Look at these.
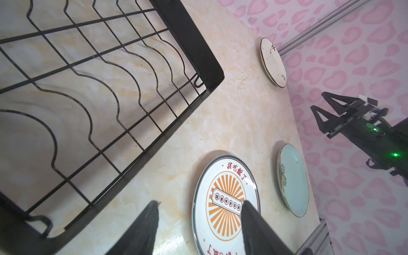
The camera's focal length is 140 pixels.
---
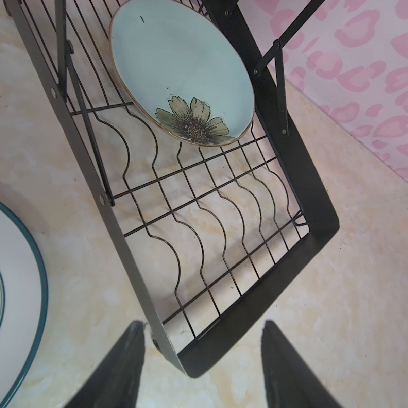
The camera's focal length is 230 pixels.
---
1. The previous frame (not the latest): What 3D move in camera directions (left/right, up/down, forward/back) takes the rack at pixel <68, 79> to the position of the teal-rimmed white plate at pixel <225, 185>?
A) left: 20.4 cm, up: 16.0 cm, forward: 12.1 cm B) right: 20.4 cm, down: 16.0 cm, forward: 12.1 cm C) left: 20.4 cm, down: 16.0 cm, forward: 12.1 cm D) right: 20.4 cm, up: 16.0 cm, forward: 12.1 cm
B
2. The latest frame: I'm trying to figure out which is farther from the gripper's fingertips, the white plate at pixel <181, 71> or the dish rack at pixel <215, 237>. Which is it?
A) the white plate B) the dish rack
A
